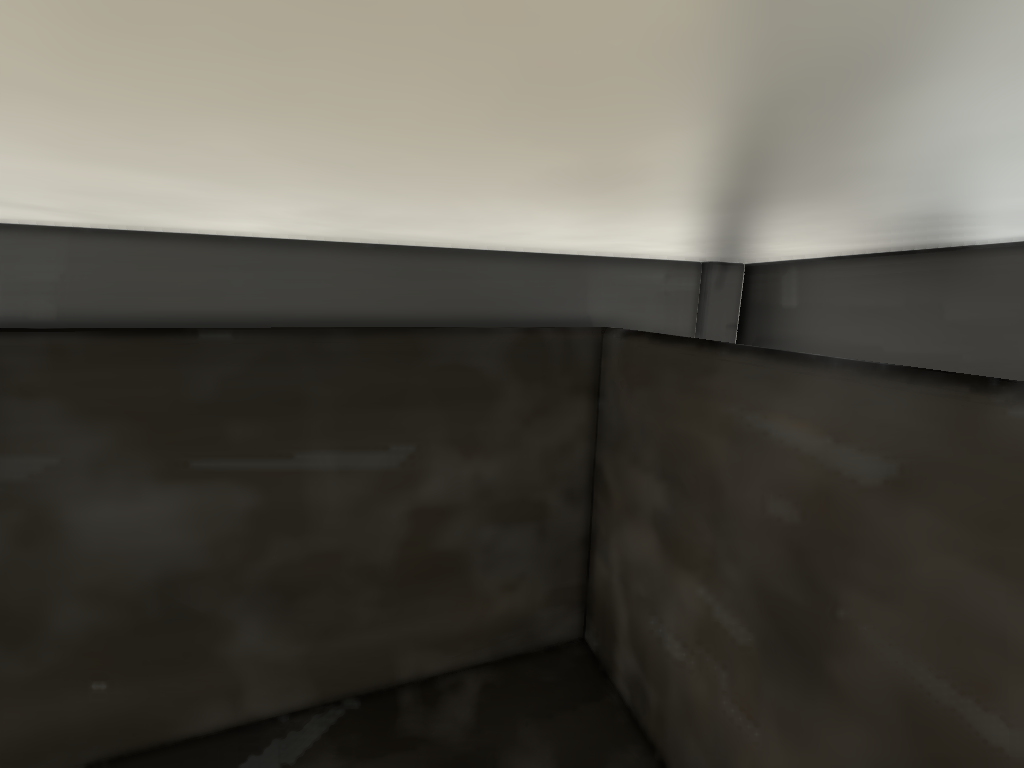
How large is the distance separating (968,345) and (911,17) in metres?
0.157

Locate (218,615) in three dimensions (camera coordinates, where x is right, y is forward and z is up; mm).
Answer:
(-101, 148, -80)

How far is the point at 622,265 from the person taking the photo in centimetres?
19.2

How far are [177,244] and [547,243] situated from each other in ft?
0.400

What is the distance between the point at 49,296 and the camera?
0.132m

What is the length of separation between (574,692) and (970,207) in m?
0.194

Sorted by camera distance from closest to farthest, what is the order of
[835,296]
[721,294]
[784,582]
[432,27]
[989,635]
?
1. [432,27]
2. [989,635]
3. [784,582]
4. [835,296]
5. [721,294]

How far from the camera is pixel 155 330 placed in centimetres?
12.8

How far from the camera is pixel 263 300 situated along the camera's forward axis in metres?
0.151

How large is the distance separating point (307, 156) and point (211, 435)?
0.113 m

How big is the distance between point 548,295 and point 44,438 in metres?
0.170

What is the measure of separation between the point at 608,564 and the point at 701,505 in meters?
0.067

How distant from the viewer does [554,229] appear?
12.0cm

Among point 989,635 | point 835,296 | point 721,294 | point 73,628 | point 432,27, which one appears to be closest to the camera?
point 432,27

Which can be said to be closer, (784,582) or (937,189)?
(937,189)

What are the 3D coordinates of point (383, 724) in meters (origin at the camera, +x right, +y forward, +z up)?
(-0.048, 0.160, -0.126)

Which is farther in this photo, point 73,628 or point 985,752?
point 73,628

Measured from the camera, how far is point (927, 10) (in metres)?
0.028

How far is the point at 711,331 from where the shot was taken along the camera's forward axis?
0.689ft

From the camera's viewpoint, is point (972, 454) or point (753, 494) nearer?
point (972, 454)

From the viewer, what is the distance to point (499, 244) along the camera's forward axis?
15.6cm

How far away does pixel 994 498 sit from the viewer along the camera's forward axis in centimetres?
6.6

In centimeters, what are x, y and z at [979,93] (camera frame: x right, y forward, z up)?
(4.2, 3.9, 2.6)
